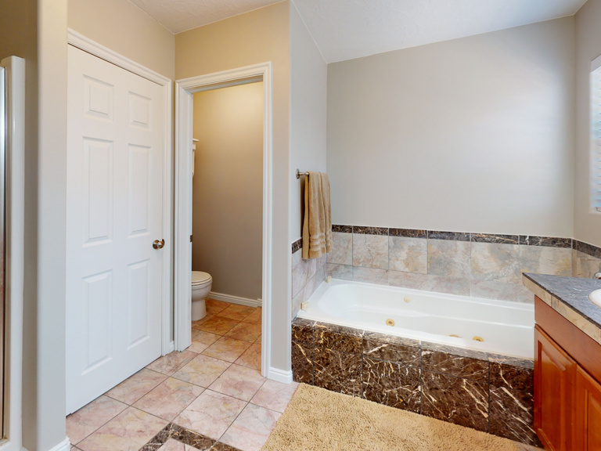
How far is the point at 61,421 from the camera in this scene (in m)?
1.36

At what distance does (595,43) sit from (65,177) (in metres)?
3.02

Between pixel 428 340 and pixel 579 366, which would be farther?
pixel 428 340

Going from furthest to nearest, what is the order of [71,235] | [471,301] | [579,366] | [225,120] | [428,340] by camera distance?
[225,120] > [471,301] > [428,340] > [71,235] > [579,366]

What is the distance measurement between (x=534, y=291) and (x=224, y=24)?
232 centimetres

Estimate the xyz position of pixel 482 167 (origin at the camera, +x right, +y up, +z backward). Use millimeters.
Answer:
(1351, 437, -2481)

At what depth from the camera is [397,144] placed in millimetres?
2675

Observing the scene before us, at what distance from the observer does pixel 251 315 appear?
314 centimetres

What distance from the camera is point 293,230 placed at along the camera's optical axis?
6.89 feet

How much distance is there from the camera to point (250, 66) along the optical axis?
6.59 ft

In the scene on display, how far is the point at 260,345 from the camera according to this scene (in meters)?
2.54

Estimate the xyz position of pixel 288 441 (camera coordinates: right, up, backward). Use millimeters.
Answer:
(-65, -1058, -1537)

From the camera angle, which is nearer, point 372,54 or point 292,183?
point 292,183

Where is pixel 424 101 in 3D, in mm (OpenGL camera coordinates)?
(972, 985, -2588)

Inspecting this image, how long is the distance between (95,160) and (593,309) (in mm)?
2283

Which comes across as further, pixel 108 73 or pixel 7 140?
pixel 108 73

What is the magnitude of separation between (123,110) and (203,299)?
5.91 feet

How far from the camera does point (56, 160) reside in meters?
1.30

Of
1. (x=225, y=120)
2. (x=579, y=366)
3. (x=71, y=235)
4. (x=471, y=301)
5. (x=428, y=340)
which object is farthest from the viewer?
(x=225, y=120)

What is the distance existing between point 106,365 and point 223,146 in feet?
7.58

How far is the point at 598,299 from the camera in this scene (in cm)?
120

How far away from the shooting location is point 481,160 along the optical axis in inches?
97.7

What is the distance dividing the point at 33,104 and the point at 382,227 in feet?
7.96
